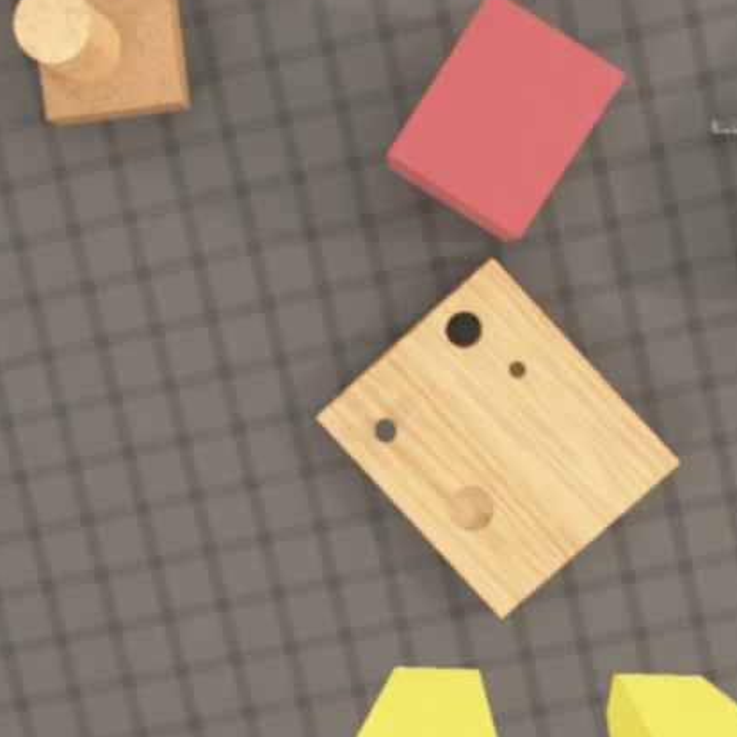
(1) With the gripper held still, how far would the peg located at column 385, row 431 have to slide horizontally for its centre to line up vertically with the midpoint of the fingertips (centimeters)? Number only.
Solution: 2.9
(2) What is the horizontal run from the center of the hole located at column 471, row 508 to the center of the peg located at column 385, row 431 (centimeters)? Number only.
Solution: 4.4
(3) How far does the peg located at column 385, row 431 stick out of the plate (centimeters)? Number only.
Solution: 0.7
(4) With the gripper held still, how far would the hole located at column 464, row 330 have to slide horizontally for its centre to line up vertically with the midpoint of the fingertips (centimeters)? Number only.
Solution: 1.9
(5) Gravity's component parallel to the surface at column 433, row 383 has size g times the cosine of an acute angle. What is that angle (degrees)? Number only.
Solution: 90
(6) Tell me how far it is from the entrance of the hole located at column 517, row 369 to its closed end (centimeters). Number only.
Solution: 0.7
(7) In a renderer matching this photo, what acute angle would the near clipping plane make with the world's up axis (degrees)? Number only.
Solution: 84
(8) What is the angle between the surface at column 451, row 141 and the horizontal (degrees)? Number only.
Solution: 0
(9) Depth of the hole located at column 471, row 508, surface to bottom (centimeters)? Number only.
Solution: 0.4
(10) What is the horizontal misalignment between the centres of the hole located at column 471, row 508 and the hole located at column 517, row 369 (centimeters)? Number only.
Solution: 5.5
